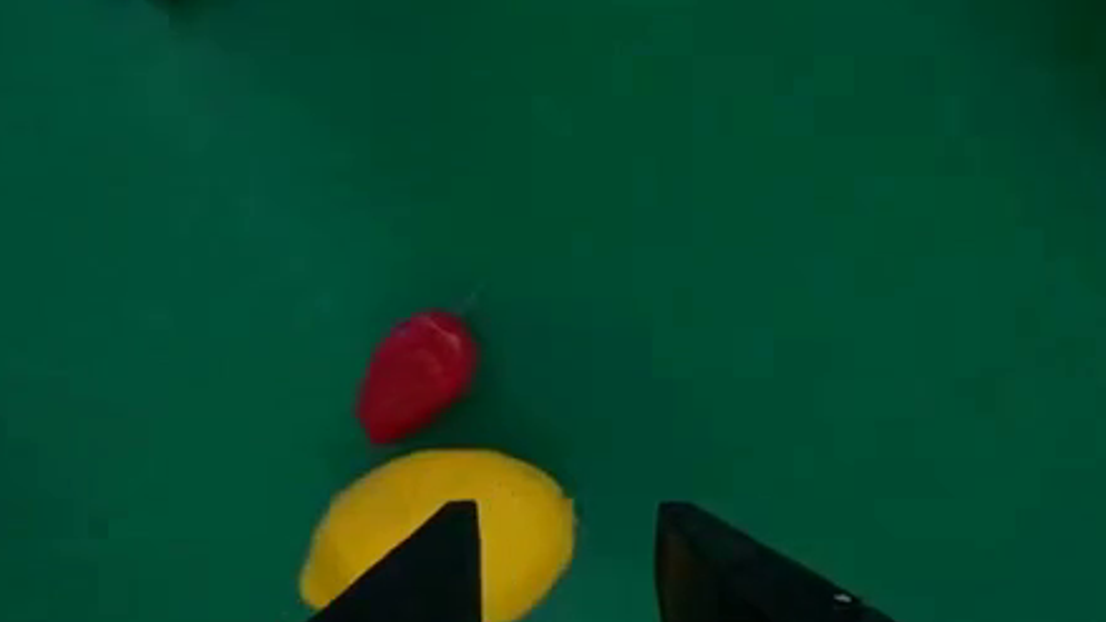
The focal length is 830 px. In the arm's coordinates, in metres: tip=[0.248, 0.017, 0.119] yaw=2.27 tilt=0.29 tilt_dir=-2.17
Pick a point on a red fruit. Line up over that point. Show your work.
Red fruit: at (421, 371)
Going straight down, the gripper lands at: (573, 423)
Error right in the picture ≈ -0.040 m
Error up in the picture ≈ 0.015 m
Picture right, in the arm's axes = (cos(yaw), sin(yaw)) = (cos(2.27), sin(2.27)) = (-0.644, 0.765)
Picture up, in the arm's axes = (-sin(yaw), cos(yaw)) = (-0.765, -0.644)
Move = error right × picture right + error up × picture up = -0.040 × (-0.644, 0.765) + 0.015 × (-0.765, -0.644) = (0.014, -0.040) m
Target = tip + move = (0.248, 0.017) + (0.014, -0.040) = (0.262, -0.023) m
Distance to move = √(0.014² + (-0.040)²) = 0.042 m
Lined up already (within 0.02 m)? 0.042 ≥ 0.02, so no
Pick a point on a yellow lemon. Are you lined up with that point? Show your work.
Yellow lemon: at (394, 499)
Going straight down, the gripper lands at: (573, 423)
Error right in the picture ≈ -0.043 m
Error up in the picture ≈ -0.014 m
Picture right, in the arm's axes = (cos(yaw), sin(yaw)) = (cos(2.27), sin(2.27)) = (-0.644, 0.765)
Picture up, in the arm's axes = (-sin(yaw), cos(yaw)) = (-0.765, -0.644)
Move = error right × picture right + error up × picture up = -0.043 × (-0.644, 0.765) + (-0.014) × (-0.765, -0.644) = (0.038, -0.024) m
Target = tip + move = (0.248, 0.017) + (0.038, -0.024) = (0.286, -0.007) m
Distance to move = √(0.038² + (-0.024)²) = 0.045 m
Lined up (within 0.02 m)? 0.045 ≥ 0.02, so no
